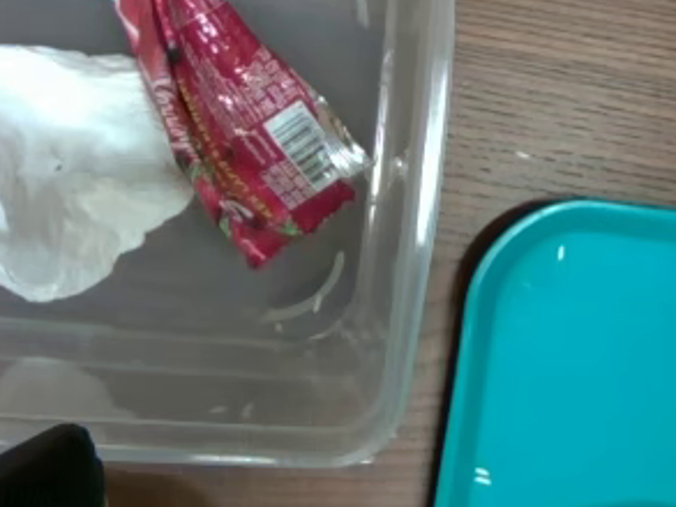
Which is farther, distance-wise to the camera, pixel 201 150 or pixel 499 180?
pixel 499 180

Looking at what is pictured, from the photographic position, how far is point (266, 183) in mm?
285

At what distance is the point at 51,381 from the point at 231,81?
13.7 centimetres

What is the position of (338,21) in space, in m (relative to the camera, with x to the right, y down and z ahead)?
(0.000, -0.091, 0.294)

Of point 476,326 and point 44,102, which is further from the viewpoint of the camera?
point 476,326

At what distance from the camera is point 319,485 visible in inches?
12.54

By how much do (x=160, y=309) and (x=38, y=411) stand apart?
0.201 ft

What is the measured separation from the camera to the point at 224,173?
0.920ft

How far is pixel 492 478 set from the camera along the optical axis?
313 millimetres

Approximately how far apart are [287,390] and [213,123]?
110 millimetres

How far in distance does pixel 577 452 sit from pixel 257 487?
0.133 meters

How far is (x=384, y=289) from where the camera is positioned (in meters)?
0.301

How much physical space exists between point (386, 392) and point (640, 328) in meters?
0.147

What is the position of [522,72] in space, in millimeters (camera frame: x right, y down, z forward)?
(75, -74, 296)

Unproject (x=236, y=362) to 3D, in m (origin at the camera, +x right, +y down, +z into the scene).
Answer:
(-0.039, 0.043, 0.312)

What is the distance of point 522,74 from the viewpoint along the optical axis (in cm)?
29.6

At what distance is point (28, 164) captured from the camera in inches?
10.92

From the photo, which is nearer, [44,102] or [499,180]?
[44,102]

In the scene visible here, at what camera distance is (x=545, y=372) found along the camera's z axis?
1.006ft

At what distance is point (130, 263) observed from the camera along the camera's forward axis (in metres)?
0.308

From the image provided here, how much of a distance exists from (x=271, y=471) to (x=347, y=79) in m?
0.161
